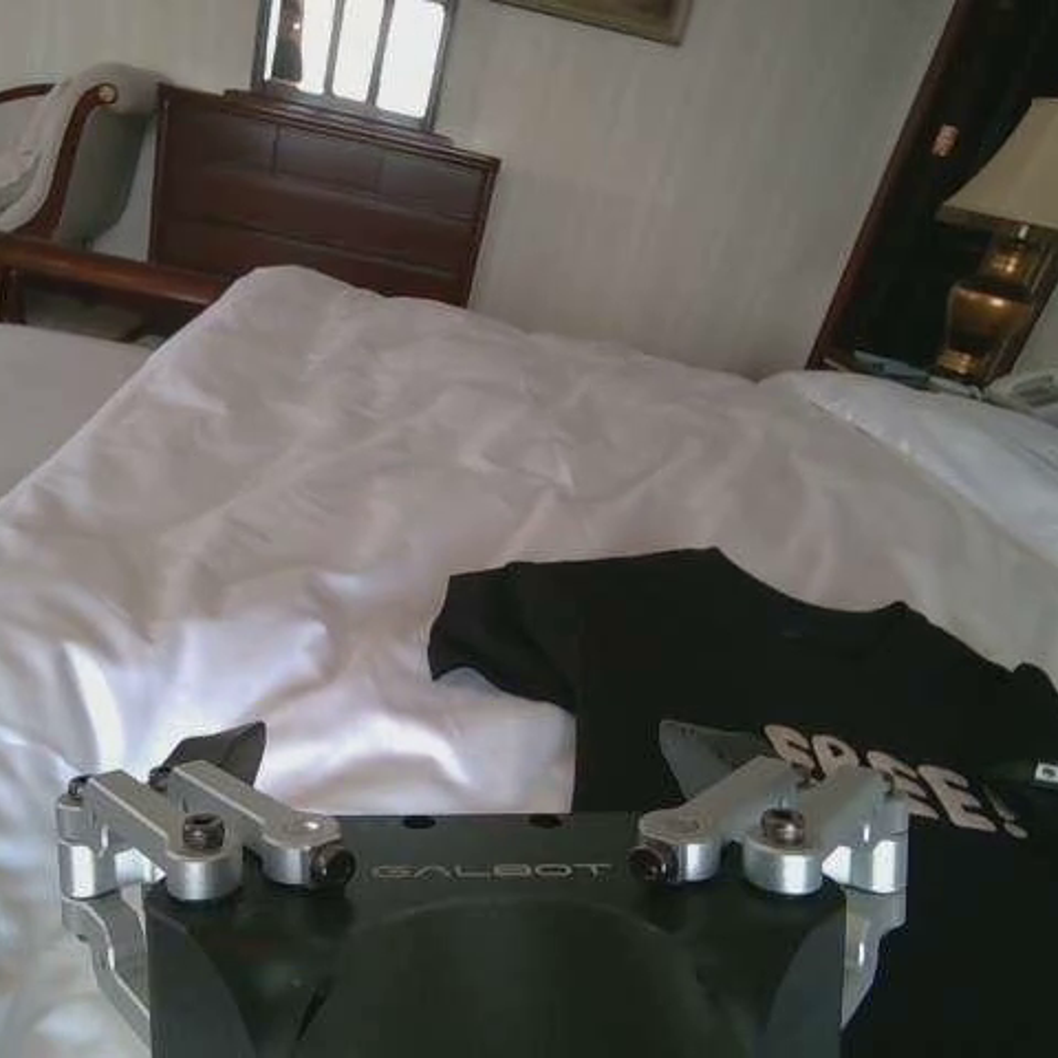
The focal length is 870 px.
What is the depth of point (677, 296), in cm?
363.4
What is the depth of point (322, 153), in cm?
293.3
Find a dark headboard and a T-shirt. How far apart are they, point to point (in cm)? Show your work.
Dark headboard: at (265, 181), depth ~ 296.5 cm
T-shirt: at (651, 644), depth ~ 60.7 cm
Offset across the image ~ 147.6 cm
Depth offset = 296.5 - 60.7 = 235.8 cm
Distance = sqrt(offset across the image**2 + depth offset**2) = sqrt(147.6**2 + 235.8**2) = 278.2 cm
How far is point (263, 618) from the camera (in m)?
0.543
